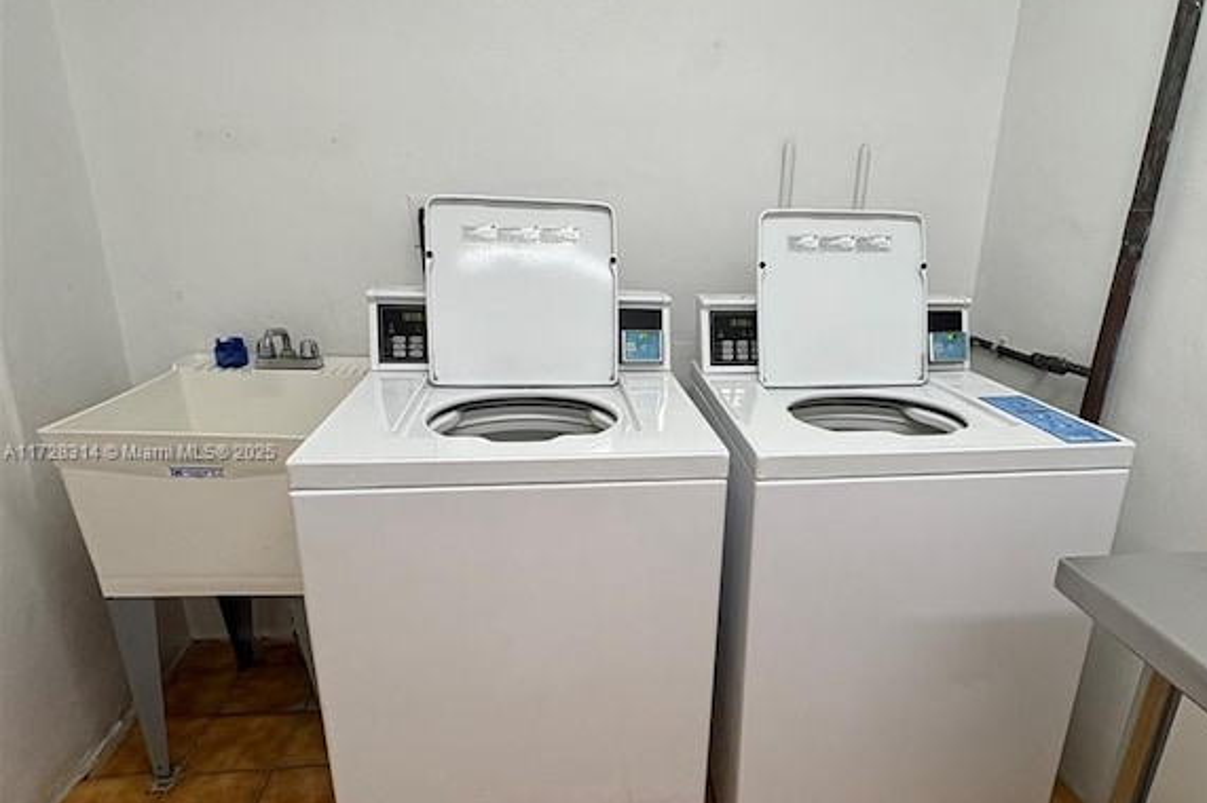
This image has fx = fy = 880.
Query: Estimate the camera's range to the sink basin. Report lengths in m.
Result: Maybe 1.69 metres.
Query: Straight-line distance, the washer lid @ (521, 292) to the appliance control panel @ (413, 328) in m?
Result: 0.24 metres or so.
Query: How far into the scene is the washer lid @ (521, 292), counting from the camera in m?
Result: About 1.89 metres.
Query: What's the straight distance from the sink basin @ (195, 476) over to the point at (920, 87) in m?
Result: Approximately 1.87 metres.
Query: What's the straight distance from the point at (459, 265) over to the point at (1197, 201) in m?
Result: Roughly 1.46 metres.
